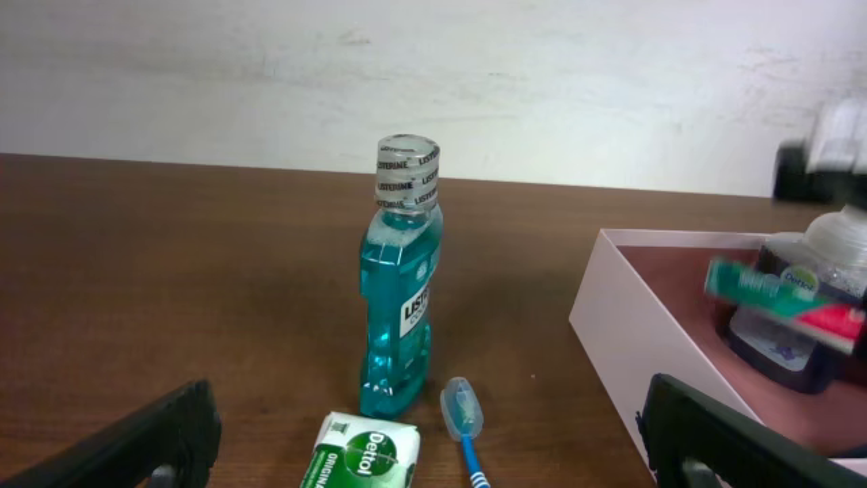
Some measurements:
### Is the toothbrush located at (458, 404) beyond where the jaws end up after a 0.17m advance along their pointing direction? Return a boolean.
False

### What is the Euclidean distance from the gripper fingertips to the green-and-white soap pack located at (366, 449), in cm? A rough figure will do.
16cm.

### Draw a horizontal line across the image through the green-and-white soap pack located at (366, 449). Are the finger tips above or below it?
Above.

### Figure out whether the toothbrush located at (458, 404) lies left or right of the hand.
Right.

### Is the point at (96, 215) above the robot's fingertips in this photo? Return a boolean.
True.

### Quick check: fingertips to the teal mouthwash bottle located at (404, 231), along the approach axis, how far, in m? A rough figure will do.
0.13m.

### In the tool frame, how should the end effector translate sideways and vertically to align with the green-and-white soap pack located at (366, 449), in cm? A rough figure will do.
Left: 4cm / down: 13cm.

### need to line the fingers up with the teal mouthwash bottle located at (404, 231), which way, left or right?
Left.

